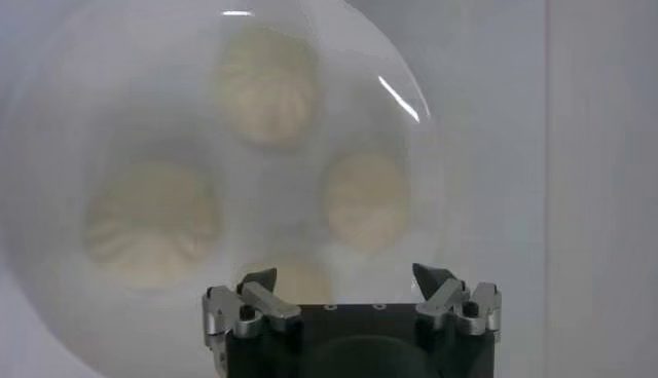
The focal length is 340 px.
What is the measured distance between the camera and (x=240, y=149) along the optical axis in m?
0.27

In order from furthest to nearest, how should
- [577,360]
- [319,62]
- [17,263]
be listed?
[577,360], [319,62], [17,263]

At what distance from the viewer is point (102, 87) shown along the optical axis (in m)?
0.23

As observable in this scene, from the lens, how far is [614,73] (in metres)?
0.43

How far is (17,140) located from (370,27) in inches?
10.36

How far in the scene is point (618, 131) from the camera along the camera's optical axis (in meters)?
0.44

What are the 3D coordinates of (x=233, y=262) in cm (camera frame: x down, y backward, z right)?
(5.4, -26.6, -7.7)

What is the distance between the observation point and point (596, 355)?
0.43 metres

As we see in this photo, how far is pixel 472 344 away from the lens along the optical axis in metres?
0.14

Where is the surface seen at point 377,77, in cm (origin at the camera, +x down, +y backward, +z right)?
(-9.9, -29.2, 3.9)

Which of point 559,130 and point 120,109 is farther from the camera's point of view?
point 559,130

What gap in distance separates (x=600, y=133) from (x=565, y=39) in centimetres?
12.7

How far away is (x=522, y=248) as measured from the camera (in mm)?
392

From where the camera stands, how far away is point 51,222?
0.22m

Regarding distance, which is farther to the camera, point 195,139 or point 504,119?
point 504,119

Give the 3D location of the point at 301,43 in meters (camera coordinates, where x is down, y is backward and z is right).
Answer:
(-0.121, -0.274, -0.025)

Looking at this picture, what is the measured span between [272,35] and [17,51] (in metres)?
0.17

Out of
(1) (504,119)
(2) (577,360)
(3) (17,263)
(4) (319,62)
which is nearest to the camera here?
(3) (17,263)

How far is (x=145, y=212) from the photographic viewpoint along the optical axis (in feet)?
0.79

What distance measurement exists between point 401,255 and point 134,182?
0.23 meters

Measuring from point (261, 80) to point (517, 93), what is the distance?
0.29 metres

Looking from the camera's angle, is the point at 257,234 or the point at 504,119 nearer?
the point at 257,234

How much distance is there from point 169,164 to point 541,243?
405 mm
